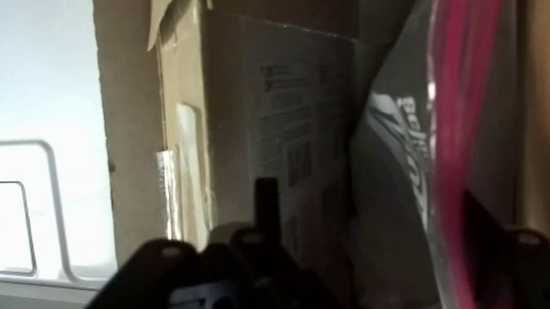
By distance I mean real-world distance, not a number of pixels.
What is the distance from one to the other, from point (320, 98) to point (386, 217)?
8.5 centimetres

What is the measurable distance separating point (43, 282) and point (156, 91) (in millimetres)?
323

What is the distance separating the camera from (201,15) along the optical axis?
6.48 inches

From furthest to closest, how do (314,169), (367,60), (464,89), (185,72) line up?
(367,60)
(314,169)
(185,72)
(464,89)

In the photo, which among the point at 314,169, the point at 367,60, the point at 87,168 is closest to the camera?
the point at 314,169

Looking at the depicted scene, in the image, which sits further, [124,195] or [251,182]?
[124,195]

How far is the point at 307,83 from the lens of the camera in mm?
270

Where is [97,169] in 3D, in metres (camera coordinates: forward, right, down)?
(0.453, -0.155, 0.013)

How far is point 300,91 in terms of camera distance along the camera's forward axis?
0.846ft

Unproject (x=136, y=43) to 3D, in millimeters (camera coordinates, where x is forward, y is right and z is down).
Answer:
(252, -67, -54)

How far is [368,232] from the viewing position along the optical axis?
1.106 ft

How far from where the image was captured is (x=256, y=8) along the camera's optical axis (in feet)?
0.65

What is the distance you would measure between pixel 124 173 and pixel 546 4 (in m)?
0.20

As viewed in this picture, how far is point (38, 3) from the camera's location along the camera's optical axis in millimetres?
449

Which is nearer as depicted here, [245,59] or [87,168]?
[245,59]

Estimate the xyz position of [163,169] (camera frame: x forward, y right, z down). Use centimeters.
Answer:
(26.4, -5.7, 0.7)

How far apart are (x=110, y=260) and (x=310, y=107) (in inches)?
10.97

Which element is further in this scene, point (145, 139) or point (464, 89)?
point (145, 139)

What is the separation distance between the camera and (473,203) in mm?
147

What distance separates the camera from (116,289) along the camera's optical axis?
103mm

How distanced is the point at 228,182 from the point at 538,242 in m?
0.10

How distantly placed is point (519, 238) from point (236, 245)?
0.07m

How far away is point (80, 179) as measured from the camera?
18.17 inches
